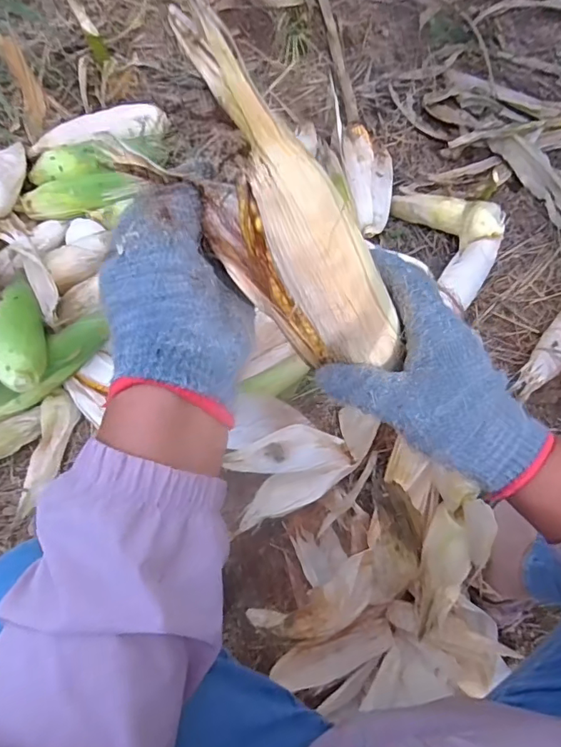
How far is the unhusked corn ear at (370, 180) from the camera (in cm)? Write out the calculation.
Edge pixels: (355, 124), (381, 232)
Physical size ≈ 21.1 cm
Size in pixels = √((381 - 355)² + (232 - 124)²) = 111 px
Focal length ≈ 490 px
Distance = focal length · physical size / size in pixels = 490 · 21.1 / 111 = 93.1 cm
